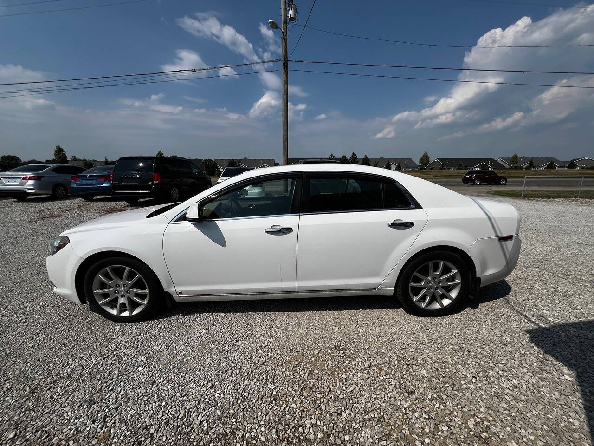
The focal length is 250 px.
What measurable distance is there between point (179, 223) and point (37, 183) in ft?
38.6

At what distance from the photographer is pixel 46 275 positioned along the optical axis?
3885 millimetres

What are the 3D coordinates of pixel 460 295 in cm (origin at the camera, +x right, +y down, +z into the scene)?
(173, 77, 270)

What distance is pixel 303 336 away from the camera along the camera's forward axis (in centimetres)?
247

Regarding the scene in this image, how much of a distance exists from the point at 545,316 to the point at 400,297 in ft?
5.07

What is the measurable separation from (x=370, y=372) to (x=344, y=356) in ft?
0.82

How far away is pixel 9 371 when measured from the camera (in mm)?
2086

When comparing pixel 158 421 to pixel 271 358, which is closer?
pixel 158 421

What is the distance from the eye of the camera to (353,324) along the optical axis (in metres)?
2.64

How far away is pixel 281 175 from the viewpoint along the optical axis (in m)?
2.70

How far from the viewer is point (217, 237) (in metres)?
2.51

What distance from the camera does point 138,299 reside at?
8.79 ft

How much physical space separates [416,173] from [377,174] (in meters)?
51.4

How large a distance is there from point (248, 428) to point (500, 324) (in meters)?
2.58

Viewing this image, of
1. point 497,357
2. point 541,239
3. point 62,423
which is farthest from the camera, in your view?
point 541,239

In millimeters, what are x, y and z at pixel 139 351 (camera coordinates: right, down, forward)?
(-1431, 1165, 2314)

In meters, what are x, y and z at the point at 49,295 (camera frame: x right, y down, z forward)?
(-3.20, 0.93, 3.30)

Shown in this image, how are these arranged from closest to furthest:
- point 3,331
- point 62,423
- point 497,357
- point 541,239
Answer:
point 62,423, point 497,357, point 3,331, point 541,239

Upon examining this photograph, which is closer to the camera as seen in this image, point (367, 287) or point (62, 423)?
point (62, 423)

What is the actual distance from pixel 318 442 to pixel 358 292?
4.62 ft

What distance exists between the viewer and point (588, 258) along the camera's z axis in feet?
14.0

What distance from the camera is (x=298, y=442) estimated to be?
60.2 inches

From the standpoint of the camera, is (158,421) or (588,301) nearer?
(158,421)
